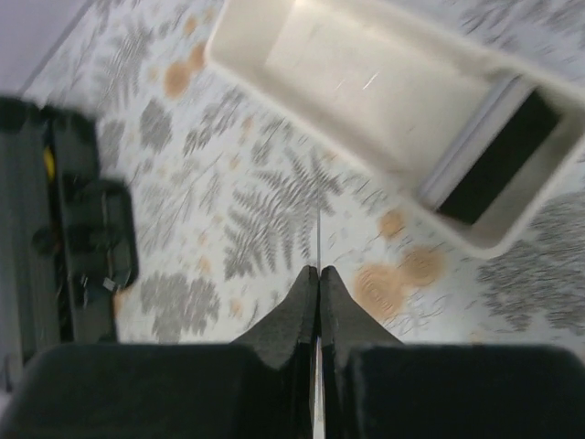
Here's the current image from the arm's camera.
[request] How much deeper does the thin card at (318, 240) sit in the image than the black card at (497, 160)?
[reply] 116 mm
[request] Tell me the distance from the camera to point (71, 81).
[reply] 564 mm
[request] Tell me the distance from the viewpoint to point (207, 230).
[reply] 415 mm
